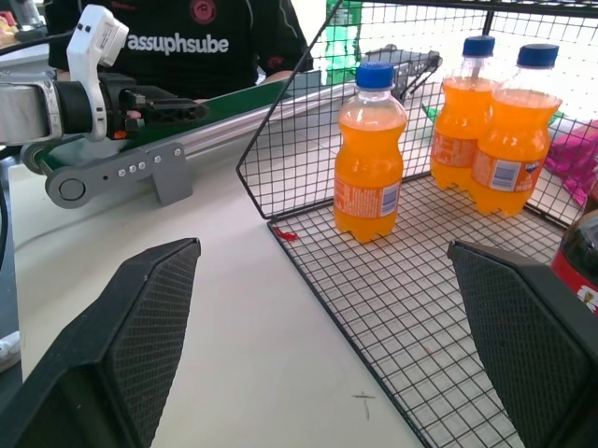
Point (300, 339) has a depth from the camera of 0.275 m.
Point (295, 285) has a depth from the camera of 0.319 m.
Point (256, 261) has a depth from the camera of 0.346 m.
